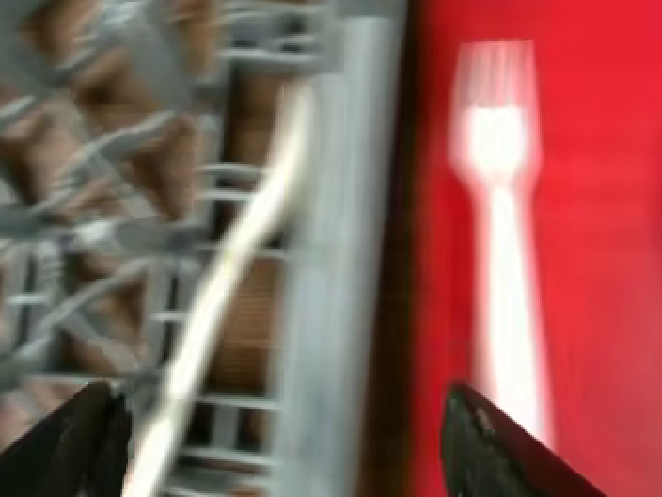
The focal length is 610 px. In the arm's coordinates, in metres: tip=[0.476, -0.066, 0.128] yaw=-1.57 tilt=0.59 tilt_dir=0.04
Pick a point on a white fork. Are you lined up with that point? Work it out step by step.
White fork: at (501, 234)
Spot straight below the gripper: (285, 376)
Offset right in the image ≈ 0.076 m
Offset up in the image ≈ 0.038 m
Image right, in the arm's axes = (cos(yaw), sin(yaw)) = (cos(-1.57), sin(-1.57)) = (0.001, -1.000)
Image up, in the arm's axes = (-sin(yaw), cos(yaw)) = (1.000, 0.001)
Move = offset right * image right + offset up * image up = 0.076 * (0.001, -1.000) + 0.038 * (1.000, 0.001) = (0.038, -0.076) m
Target = tip + move = (0.476, -0.066) + (0.038, -0.076) = (0.514, -0.142) m
Length of the move = sqrt(0.038^2 + (-0.076)^2) = 0.085 m
Lined up (within 0.02 m)? 0.085 >= 0.02, so no
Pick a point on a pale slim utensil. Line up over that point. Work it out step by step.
Pale slim utensil: at (228, 272)
Spot straight below the gripper: (285, 376)
Offset right in the image ≈ -0.022 m
Offset up in the image ≈ 0.024 m
Image right, in the arm's axes = (cos(yaw), sin(yaw)) = (cos(-1.57), sin(-1.57)) = (0.001, -1.000)
Image up, in the arm's axes = (-sin(yaw), cos(yaw)) = (1.000, 0.001)
Move = offset right * image right + offset up * image up = -0.022 * (0.001, -1.000) + 0.024 * (1.000, 0.001) = (0.024, 0.022) m
Target = tip + move = (0.476, -0.066) + (0.024, 0.022) = (0.500, -0.044) m
Length of the move = sqrt(0.024^2 + 0.022^2) = 0.033 m
Lined up before the move (within 0.02 m)? 0.033 >= 0.02, so no
